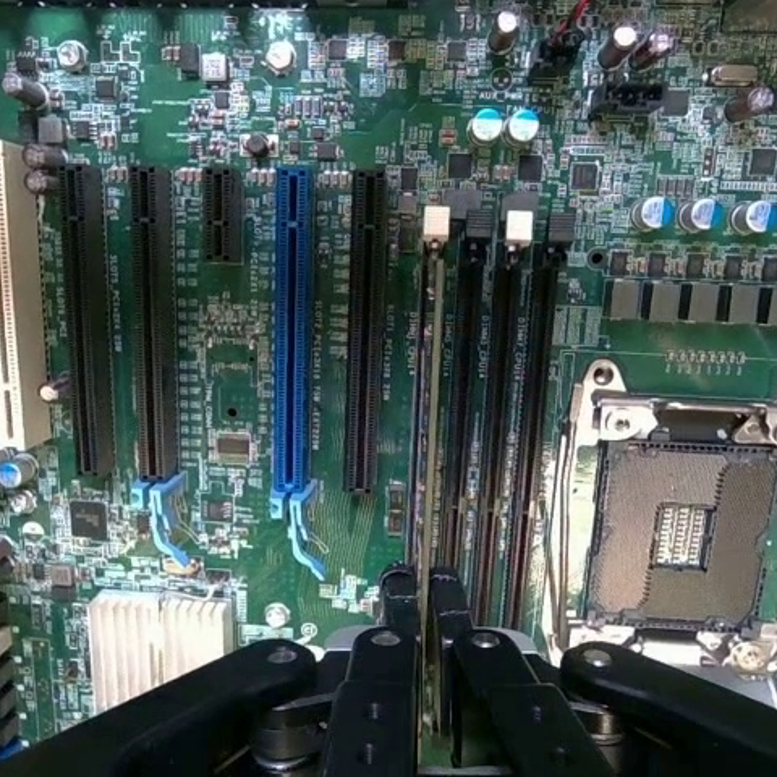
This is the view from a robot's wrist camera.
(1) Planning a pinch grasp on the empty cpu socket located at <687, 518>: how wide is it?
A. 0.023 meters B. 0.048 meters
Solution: B.
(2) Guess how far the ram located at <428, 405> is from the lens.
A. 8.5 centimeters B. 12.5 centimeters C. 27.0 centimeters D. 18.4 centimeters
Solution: D.
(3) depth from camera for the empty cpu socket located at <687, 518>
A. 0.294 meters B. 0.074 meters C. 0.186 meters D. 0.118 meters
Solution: C.
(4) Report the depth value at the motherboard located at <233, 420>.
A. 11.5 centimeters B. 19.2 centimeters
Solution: B.
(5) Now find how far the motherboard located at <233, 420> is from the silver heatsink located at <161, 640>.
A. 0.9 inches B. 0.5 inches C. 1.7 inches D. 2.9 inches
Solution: D.
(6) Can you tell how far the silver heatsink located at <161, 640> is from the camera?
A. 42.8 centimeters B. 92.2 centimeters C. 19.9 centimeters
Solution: C.
